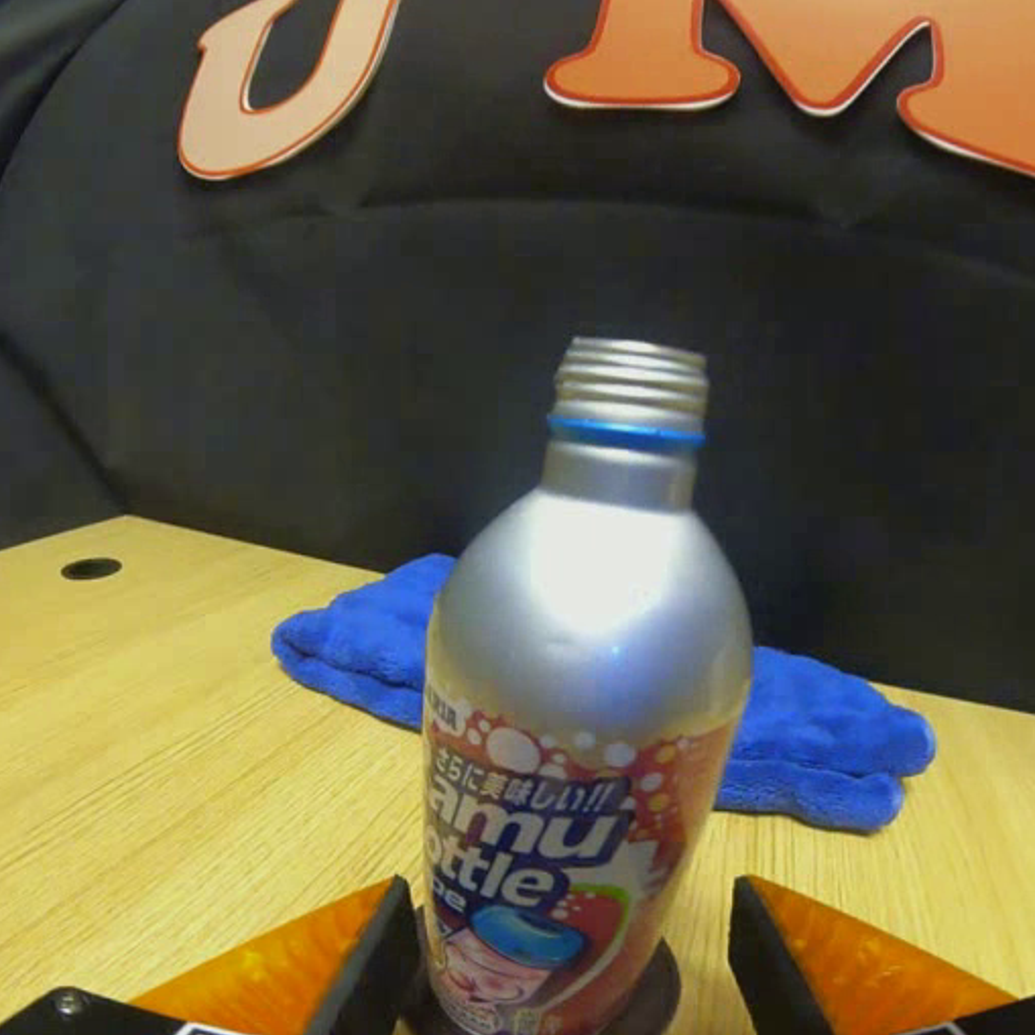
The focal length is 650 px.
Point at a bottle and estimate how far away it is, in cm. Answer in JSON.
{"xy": [586, 625], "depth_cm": 8.8}
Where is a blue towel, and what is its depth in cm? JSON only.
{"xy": [830, 743], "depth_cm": 26.7}
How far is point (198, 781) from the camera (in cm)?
22.6
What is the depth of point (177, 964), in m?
0.139
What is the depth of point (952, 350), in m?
0.291
